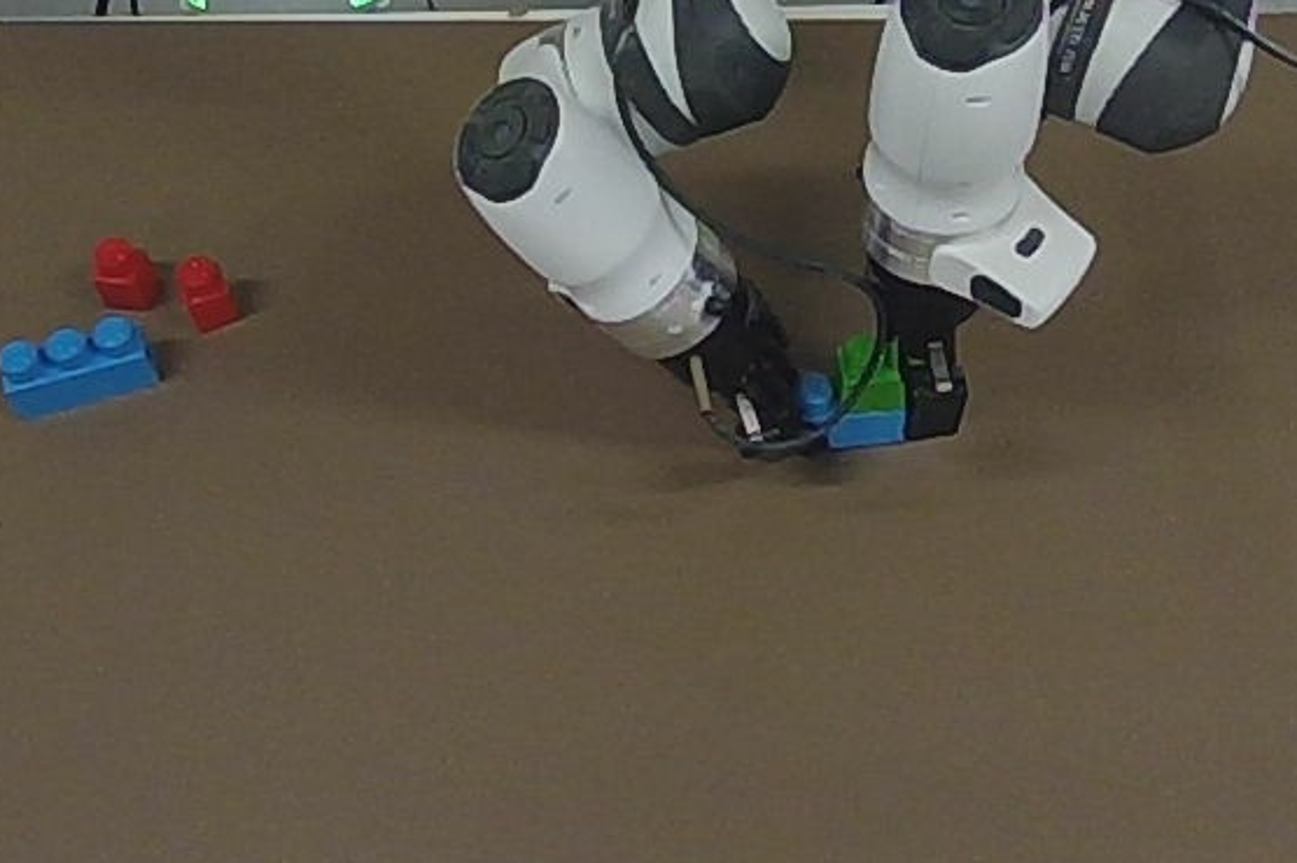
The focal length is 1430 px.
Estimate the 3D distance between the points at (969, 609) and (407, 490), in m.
0.383
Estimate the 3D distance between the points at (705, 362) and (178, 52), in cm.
61.1
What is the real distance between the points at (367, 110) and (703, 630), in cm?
52.6
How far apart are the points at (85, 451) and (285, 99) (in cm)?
34.0
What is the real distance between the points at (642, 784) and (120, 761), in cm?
31.5
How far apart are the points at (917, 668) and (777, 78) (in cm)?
38.3
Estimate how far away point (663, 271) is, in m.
0.810
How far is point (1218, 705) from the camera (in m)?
0.896
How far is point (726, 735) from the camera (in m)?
0.881
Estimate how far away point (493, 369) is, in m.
1.029
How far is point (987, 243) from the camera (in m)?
0.775
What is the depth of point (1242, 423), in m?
1.015
